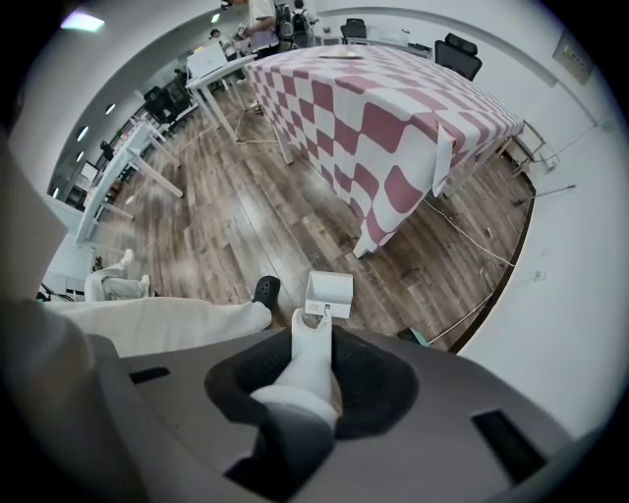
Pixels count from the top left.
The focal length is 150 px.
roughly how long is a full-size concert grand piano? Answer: About 2.7 m
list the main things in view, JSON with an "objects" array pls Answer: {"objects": ["table with checkered cloth", "white tables", "office chairs", "small white box", "dark shoe", "people", "cable", "ceiling lights"]}
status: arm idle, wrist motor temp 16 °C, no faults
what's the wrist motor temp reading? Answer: The wrist motor temperature is 16 °C.
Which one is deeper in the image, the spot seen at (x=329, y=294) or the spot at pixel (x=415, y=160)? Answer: the spot seen at (x=329, y=294)
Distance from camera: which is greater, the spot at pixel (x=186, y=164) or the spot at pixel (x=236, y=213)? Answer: the spot at pixel (x=186, y=164)
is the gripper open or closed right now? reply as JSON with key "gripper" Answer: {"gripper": "closed"}
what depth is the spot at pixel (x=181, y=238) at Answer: 103.0 centimetres
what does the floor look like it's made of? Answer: Wood planks, or wood-look flooring
